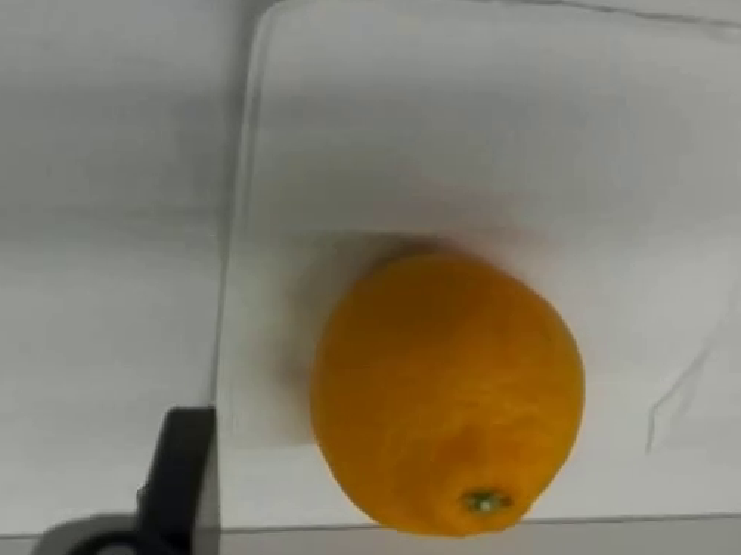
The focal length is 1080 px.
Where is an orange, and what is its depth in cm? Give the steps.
Position in the image: (449, 393)
Edges: (410, 533), (479, 256)
Size in the image = √((479 - 410)² + (533 - 256)²) = 285 px
Real size ≈ 6.4 cm
Distance = focal length · real size / size in the image = 1080 · 6.4 / 285 = 24.3 cm
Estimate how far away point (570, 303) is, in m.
0.27
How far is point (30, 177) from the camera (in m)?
0.24
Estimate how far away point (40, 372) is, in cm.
27.8
